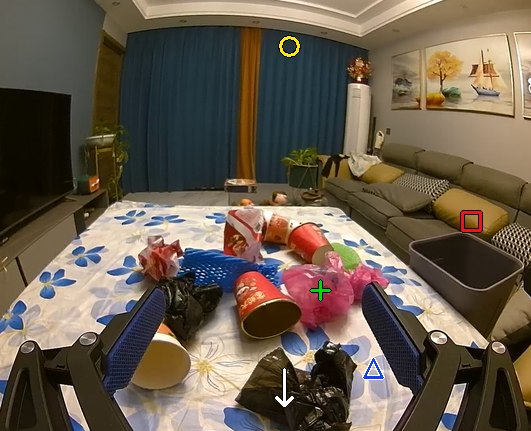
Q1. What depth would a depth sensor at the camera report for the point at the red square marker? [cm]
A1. 131.1 cm

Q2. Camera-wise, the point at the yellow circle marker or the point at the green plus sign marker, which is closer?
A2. the point at the green plus sign marker

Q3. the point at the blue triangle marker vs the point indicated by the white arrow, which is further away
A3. the point at the blue triangle marker

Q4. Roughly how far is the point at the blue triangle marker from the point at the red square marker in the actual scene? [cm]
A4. 170.7 cm

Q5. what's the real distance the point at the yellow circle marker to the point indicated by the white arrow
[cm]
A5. 390.2 cm

